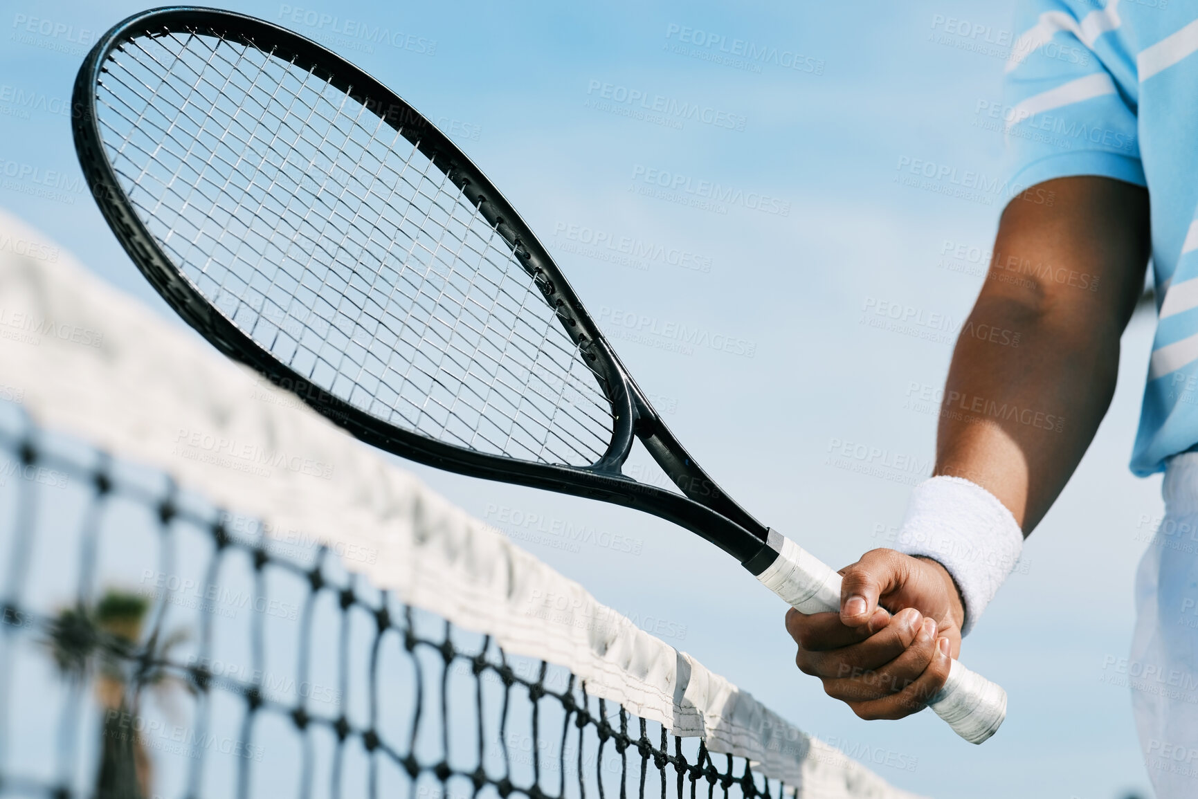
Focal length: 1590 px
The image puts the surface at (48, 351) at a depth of 609 mm.
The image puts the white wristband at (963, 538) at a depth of 941 mm.
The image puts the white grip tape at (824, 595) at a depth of 938 mm.
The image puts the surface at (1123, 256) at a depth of 998 mm.
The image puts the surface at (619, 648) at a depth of 878 mm.
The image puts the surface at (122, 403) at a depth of 632 mm.
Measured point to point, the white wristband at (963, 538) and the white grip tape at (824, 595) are 89 mm apart.
